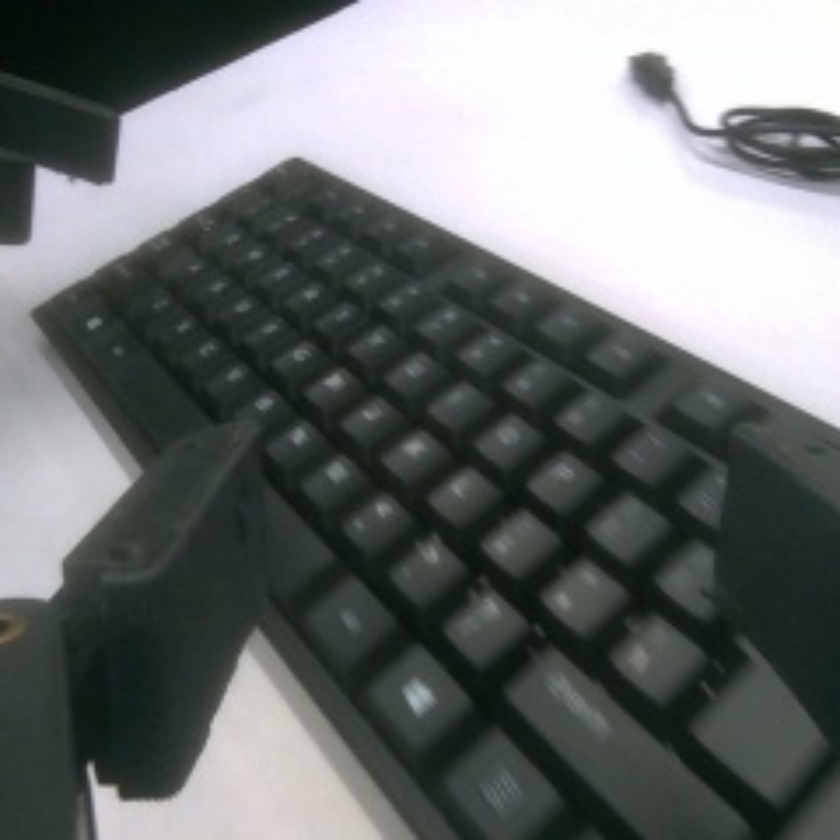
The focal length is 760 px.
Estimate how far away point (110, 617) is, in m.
0.066
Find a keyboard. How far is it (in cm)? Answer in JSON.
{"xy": [551, 694], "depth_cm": 14.4}
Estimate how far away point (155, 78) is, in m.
0.531
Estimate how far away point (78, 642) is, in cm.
6.7
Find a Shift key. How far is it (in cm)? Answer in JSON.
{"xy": [628, 775], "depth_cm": 13.2}
